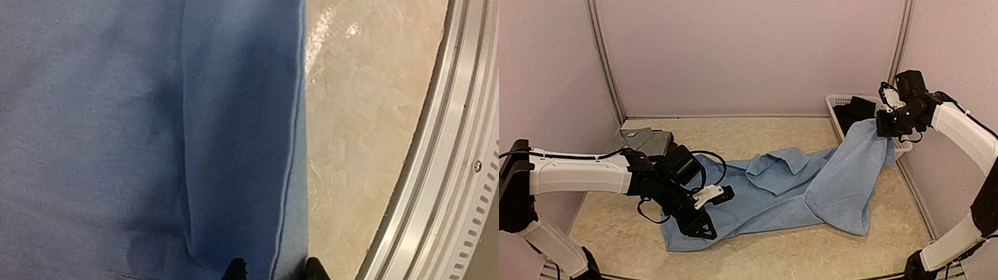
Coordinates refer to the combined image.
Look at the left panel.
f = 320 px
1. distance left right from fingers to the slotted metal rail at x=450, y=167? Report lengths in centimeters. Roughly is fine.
Around 14 cm to the right.
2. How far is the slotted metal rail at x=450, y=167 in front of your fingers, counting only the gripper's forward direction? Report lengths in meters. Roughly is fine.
Estimated 0.12 m.
